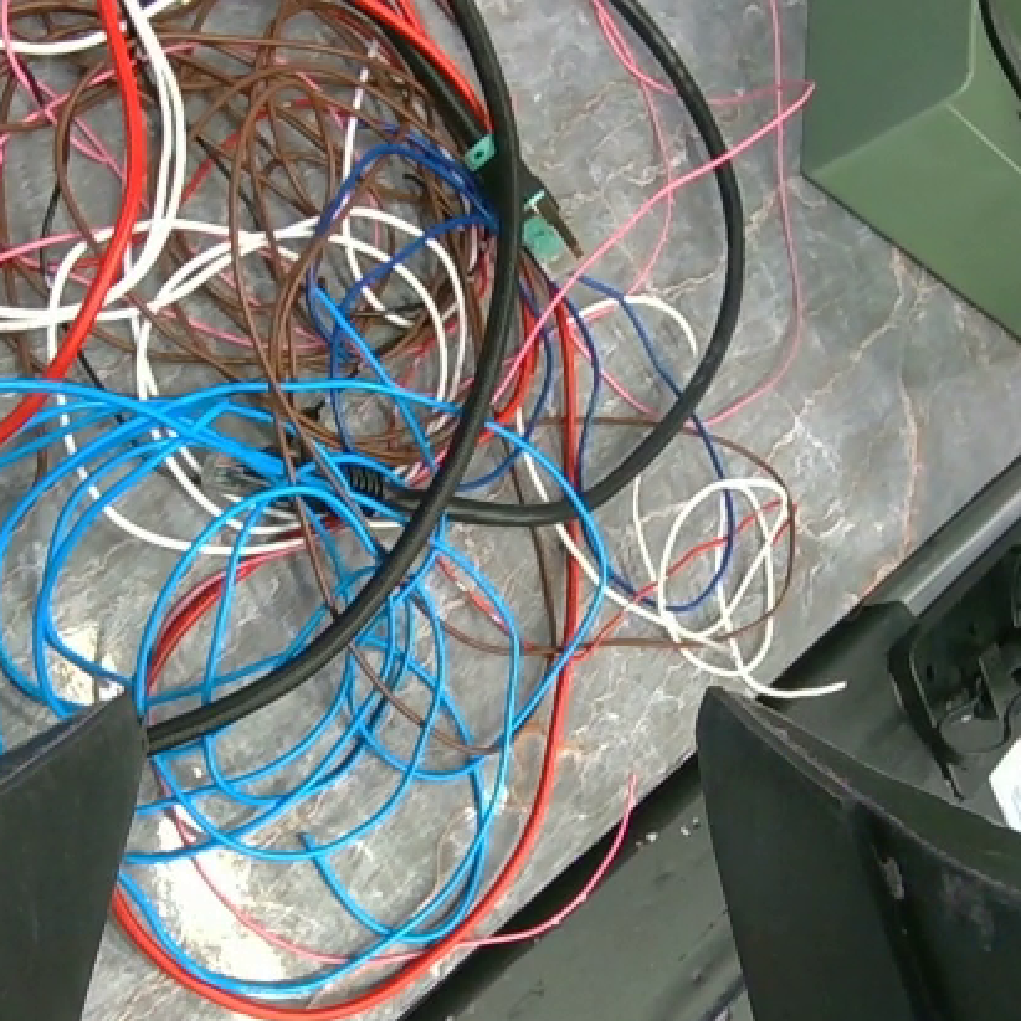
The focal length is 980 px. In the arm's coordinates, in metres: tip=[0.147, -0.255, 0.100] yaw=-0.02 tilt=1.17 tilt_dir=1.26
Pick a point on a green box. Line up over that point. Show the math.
Green box: at (915, 137)
Spot straight below the gripper: (218, 746)
Error right in the image ≈ 0.244 m
Error up in the image ≈ 0.229 m
Image right, in the arm's axes = (cos(yaw), sin(yaw)) = (cos(-0.02), sin(-0.02)) = (1.000, -0.020)
Image up, in the arm's axes = (-sin(yaw), cos(yaw)) = (0.020, 1.000)
Move = error right × image right + error up × image up = 0.244 × (1.000, -0.020) + 0.229 × (0.020, 1.000) = (0.249, 0.224) m
Goal = tip + move = (0.147, -0.255) + (0.249, 0.224) = (0.396, -0.031) m
Distance to move = √(0.249² + 0.224²) = 0.335 m
Already lined up (within 0.02 m)? 0.335 ≥ 0.02, so no
